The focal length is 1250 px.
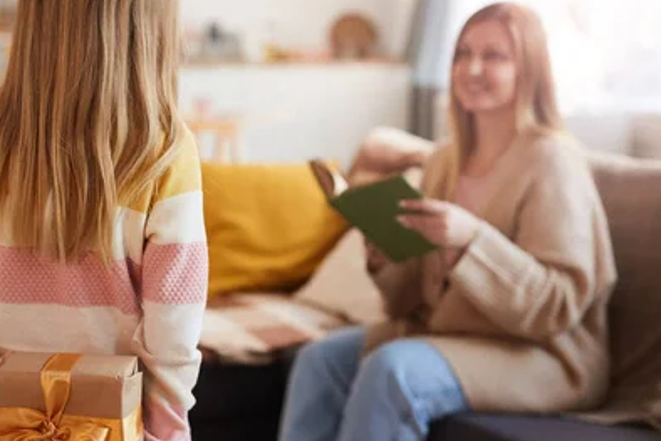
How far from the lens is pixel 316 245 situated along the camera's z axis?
328 cm

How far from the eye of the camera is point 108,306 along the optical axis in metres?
1.38

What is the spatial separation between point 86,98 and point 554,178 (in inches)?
47.5

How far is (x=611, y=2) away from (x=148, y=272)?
4.08m

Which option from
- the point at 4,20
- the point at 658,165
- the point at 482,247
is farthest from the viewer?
the point at 4,20

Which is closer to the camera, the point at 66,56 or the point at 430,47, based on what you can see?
the point at 66,56

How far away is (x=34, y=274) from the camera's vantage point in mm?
1372

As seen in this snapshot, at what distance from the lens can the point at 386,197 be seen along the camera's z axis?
2211mm

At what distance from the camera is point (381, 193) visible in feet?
7.24

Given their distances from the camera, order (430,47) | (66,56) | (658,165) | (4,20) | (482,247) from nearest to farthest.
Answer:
(66,56) < (482,247) < (658,165) < (430,47) < (4,20)

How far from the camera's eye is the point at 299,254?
3.26m

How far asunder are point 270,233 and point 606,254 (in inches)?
42.4

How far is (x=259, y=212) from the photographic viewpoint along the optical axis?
3212mm

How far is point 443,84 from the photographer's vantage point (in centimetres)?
636

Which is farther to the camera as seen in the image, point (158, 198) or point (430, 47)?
point (430, 47)

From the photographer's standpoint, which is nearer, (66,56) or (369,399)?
(66,56)

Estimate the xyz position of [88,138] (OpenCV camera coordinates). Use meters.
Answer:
(-0.26, -0.09, 1.34)

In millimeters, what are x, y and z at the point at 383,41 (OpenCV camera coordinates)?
(341, -1161, 8066)

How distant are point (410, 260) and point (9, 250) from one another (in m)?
1.26

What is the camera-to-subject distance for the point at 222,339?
9.08ft

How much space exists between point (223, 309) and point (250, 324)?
14cm

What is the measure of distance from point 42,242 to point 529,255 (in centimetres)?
117

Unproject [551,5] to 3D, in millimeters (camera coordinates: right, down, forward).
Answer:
(960, -936, 5463)
